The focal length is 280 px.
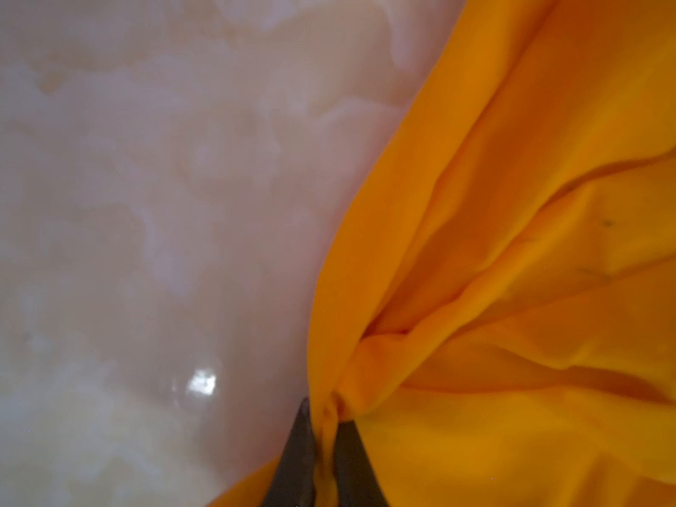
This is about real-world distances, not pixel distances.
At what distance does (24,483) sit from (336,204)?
0.137m

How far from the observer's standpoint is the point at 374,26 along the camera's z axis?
0.266 ft

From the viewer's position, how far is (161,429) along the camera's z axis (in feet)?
0.312

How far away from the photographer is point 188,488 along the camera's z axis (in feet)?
0.331

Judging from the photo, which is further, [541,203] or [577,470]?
[577,470]

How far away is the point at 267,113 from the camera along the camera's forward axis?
8.1 cm

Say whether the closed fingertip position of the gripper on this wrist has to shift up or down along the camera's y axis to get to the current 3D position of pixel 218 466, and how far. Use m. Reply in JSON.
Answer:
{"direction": "down", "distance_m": 0.022}

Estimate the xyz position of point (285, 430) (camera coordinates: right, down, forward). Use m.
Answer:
(-0.019, 0.060, 0.103)

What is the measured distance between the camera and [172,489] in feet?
0.328

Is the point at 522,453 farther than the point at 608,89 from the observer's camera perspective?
Yes

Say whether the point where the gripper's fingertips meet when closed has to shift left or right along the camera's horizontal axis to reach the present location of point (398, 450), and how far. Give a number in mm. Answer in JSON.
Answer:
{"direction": "right", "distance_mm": 26}

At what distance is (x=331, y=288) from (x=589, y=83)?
0.085m

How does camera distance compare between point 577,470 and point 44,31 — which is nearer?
point 44,31

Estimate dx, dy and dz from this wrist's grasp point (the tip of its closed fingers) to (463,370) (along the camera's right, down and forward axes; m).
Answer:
(0.048, -0.013, 0.006)

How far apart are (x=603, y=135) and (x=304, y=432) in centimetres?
11.2

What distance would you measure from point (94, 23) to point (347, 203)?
0.081 meters

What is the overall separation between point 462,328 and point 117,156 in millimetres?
117

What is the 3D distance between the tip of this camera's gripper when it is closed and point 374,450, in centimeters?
2.2

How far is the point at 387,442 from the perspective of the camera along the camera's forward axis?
0.099 meters

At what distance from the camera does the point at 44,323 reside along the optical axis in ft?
0.270

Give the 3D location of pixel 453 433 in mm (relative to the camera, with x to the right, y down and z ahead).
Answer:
(40, 59, 101)

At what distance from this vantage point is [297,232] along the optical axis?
0.090m

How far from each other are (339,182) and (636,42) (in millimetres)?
80

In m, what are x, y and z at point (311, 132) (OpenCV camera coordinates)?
(-0.008, -0.034, 0.084)

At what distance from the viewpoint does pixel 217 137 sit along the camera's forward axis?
0.081 meters
